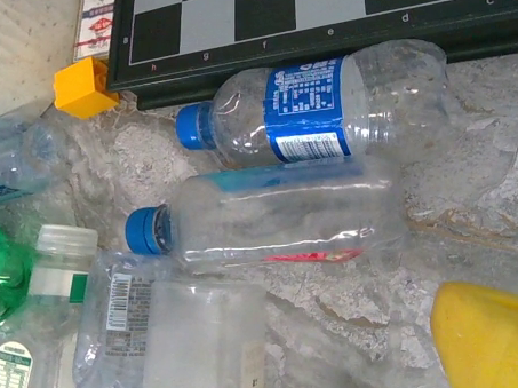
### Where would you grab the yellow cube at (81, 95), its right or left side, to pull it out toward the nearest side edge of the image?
Left

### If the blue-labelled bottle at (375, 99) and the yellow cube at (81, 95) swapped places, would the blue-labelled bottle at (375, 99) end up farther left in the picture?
Yes

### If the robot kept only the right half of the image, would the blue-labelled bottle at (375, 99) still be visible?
Yes

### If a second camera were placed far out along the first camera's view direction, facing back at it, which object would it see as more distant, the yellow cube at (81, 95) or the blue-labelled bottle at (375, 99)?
The blue-labelled bottle

